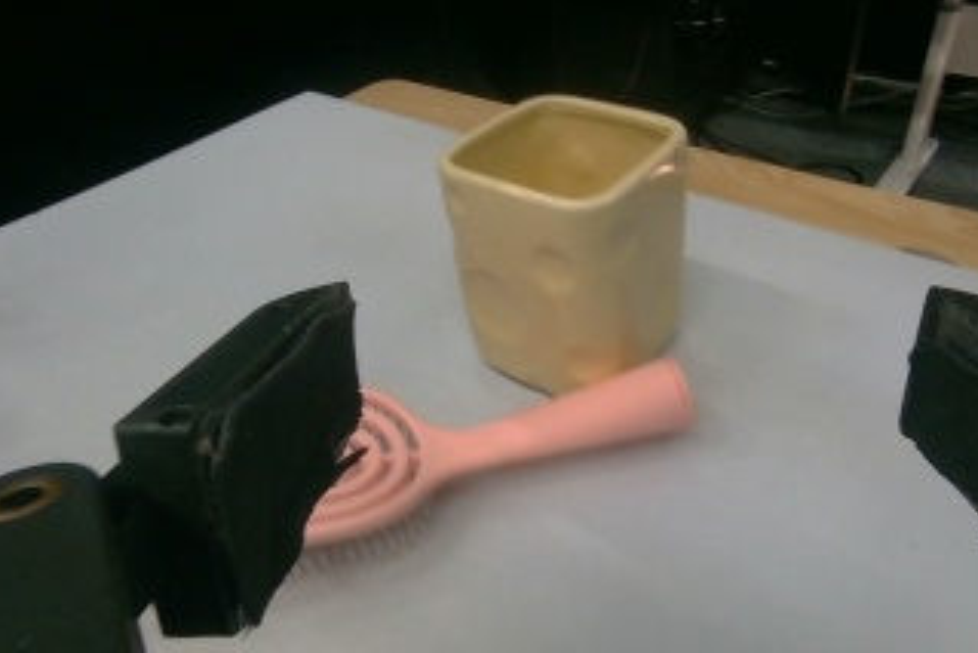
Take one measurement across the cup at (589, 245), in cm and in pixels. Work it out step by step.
Actual span: about 9.7 cm
Edges: (455, 245), (682, 245)
Span in the image = 682 - 455 = 227 px
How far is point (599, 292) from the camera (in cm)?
25.3
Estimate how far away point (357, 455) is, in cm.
25.4
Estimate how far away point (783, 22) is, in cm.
168.4
